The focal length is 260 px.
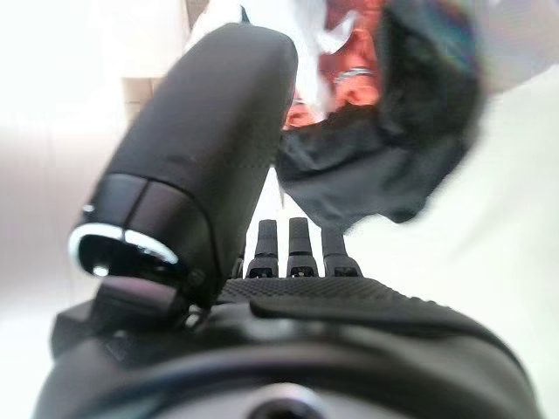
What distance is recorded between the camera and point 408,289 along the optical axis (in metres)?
0.35

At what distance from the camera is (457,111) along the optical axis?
260mm

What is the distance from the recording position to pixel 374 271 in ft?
1.29

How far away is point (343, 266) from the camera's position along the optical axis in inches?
3.88

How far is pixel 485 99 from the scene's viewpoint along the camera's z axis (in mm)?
259

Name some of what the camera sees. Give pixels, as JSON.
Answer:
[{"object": "black garment", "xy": [367, 175]}]

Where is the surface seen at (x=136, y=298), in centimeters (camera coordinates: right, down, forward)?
(-2.1, 1.6, 4.5)

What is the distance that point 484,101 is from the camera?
260 millimetres

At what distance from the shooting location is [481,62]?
0.855 feet

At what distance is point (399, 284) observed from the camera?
36.3 centimetres
